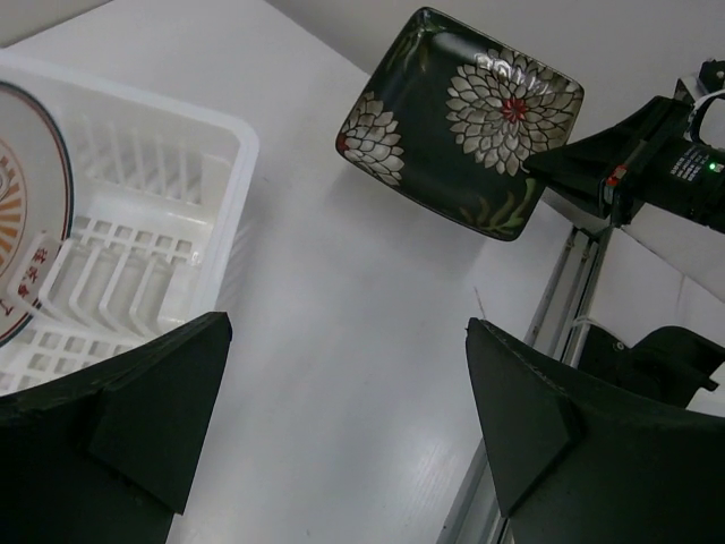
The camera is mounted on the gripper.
[INFO] lateral correction for the white plate at pixel (36, 176): left
[INFO] forward distance from the fingertips along the gripper's axis to the dark plate at pixel (454, 108) (millimetres): 325
[INFO] left or right from the jaws to the dark plate at pixel (454, 108): right
